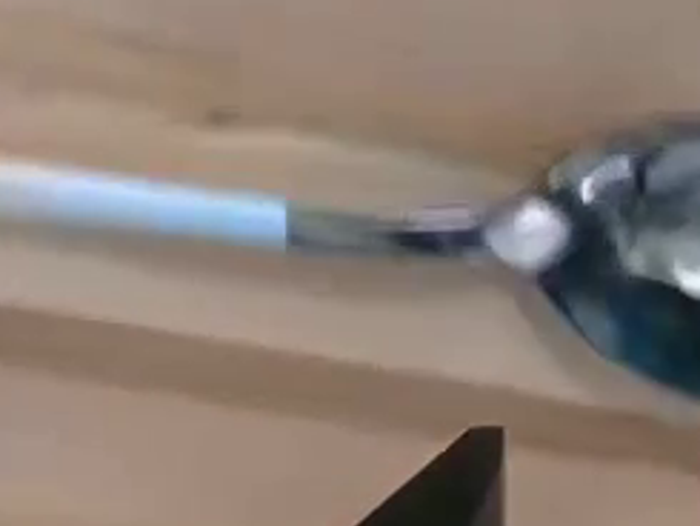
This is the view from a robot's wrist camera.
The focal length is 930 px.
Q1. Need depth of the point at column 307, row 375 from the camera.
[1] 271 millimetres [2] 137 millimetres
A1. 2

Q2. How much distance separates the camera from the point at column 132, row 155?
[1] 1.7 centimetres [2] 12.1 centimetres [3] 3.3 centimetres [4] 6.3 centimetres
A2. 2

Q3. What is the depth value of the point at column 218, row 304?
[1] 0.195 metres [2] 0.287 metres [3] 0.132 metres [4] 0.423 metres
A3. 3

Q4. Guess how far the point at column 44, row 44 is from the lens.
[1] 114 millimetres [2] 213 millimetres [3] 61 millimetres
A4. 1

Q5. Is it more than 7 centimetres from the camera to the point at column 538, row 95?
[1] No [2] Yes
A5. 2

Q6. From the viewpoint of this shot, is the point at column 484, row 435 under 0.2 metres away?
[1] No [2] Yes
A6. 2

